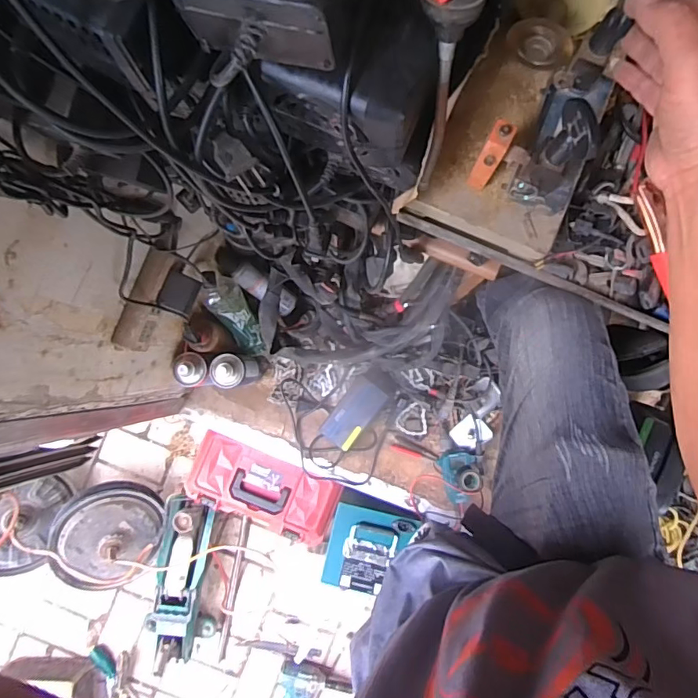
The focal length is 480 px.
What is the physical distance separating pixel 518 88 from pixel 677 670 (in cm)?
48.0

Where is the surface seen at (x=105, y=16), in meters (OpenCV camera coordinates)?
(-0.133, -0.182, 0.272)

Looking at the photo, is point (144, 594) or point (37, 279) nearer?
point (37, 279)

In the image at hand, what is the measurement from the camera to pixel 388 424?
1025mm

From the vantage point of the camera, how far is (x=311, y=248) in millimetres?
418

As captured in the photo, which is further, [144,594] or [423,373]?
[144,594]

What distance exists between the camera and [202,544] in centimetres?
128.0

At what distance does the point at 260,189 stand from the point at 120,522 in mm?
1145

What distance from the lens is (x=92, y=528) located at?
1.241m

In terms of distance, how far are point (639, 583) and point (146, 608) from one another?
1.374 metres

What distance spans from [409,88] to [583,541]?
0.432 metres

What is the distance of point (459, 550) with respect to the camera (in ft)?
1.769

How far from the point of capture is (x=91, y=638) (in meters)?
1.381

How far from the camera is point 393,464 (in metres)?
1.033

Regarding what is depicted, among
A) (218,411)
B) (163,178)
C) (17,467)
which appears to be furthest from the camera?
(218,411)

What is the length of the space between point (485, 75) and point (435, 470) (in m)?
0.778

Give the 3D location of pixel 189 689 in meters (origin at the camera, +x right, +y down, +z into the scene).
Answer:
(-0.427, 0.924, 1.361)

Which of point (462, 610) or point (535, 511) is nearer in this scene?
point (462, 610)

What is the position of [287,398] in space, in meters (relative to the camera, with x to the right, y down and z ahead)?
(-0.129, 0.106, 1.048)

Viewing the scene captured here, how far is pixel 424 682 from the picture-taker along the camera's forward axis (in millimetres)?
346

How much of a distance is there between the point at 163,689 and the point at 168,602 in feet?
1.041

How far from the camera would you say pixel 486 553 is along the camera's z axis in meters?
0.523

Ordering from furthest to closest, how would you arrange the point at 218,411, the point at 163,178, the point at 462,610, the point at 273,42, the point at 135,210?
the point at 218,411
the point at 135,210
the point at 163,178
the point at 462,610
the point at 273,42
